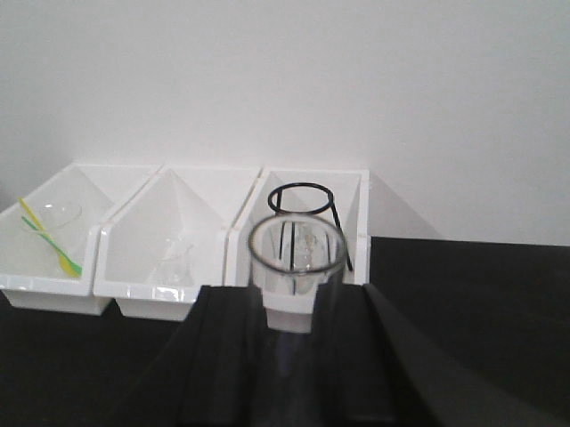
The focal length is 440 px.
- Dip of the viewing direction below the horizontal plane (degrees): 30
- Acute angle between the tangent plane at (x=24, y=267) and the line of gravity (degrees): 18
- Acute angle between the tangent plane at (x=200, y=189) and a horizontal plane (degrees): 85
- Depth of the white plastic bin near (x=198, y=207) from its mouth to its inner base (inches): 4
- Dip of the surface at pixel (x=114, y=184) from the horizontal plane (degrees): 82
